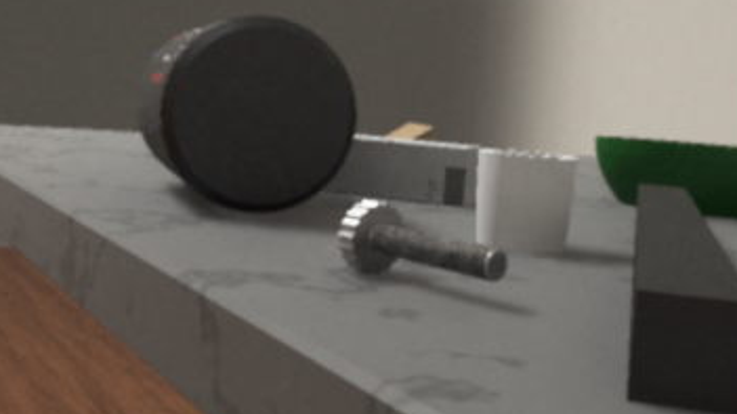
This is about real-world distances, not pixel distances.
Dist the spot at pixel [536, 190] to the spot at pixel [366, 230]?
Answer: around 8.5 centimeters
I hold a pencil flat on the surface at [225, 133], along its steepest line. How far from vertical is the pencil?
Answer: around 0 degrees
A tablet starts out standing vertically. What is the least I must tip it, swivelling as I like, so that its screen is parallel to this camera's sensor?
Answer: around 6 degrees
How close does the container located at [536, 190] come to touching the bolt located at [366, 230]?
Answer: around 6.6 centimeters
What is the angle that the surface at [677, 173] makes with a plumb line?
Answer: around 20 degrees
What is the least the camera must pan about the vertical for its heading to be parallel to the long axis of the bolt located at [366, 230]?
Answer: around 41 degrees
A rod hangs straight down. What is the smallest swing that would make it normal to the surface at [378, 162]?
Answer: around 90 degrees
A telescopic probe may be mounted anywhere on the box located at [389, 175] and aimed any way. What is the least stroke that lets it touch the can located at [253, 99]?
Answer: around 1.2 centimeters
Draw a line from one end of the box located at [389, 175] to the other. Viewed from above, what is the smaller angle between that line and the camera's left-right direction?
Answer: around 22 degrees
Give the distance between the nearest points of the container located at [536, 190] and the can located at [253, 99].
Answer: around 5.8 centimeters
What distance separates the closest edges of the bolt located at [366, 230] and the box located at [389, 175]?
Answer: around 18.3 centimeters
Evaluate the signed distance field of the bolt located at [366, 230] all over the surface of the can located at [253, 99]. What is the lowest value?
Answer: around 10.7 centimeters
